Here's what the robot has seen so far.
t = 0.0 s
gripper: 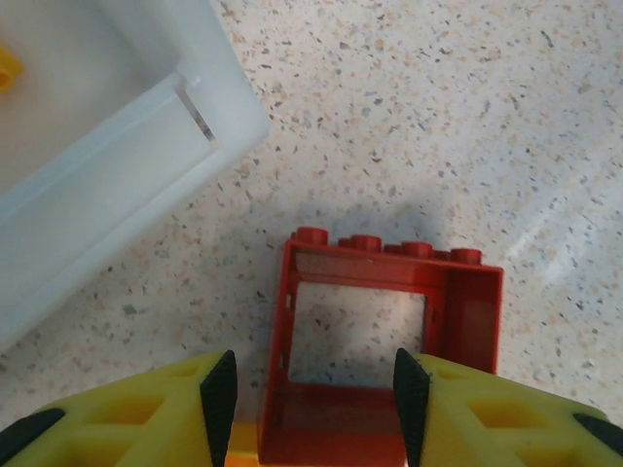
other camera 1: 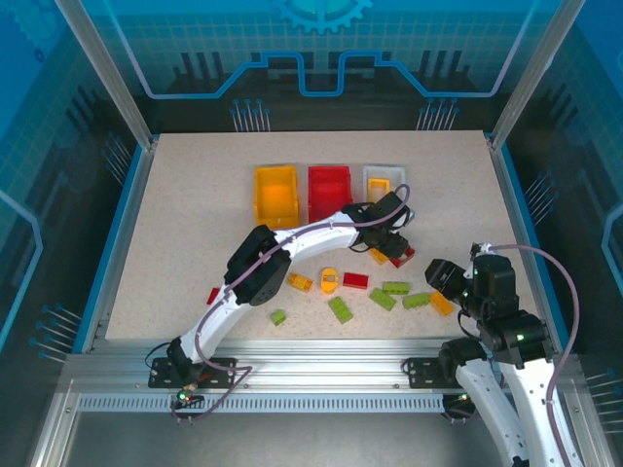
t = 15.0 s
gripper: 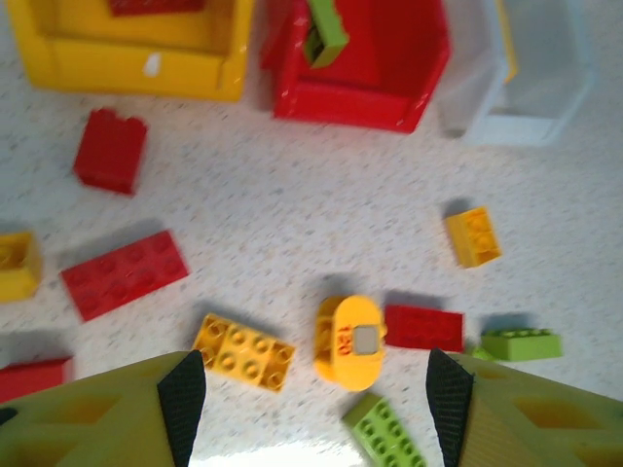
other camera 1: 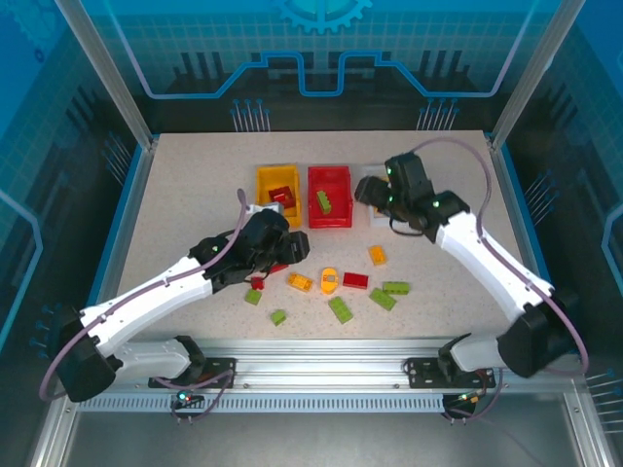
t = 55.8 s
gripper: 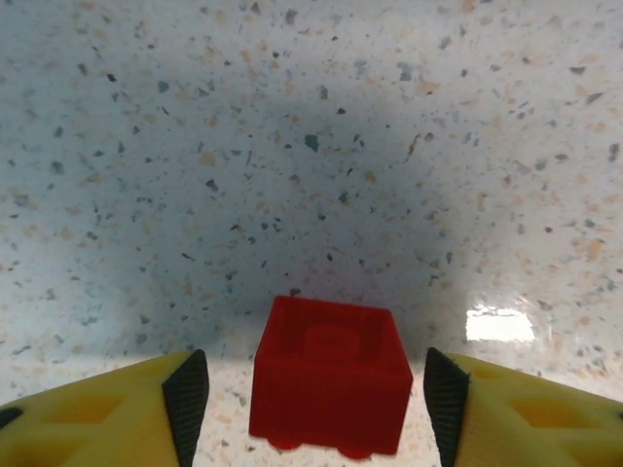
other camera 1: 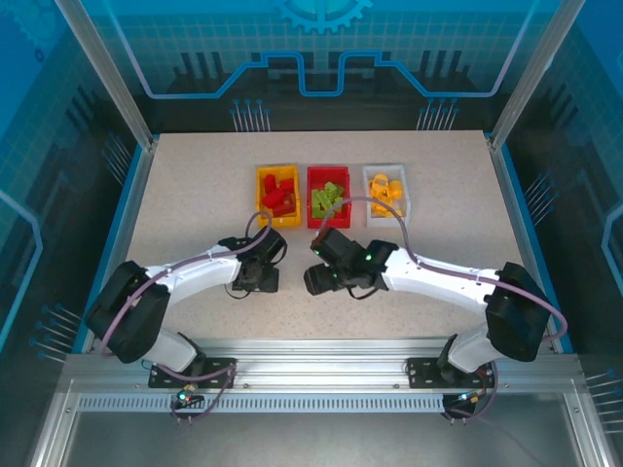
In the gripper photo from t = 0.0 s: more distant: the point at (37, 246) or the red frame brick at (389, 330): The red frame brick at (389, 330).
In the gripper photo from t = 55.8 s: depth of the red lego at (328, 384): 3 inches.
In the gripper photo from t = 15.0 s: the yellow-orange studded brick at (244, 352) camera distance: 9 inches.
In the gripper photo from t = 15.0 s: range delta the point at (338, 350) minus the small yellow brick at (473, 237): -3 inches.
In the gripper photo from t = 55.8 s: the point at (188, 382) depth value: 3 inches.
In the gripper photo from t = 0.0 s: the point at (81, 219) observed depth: 3 inches.
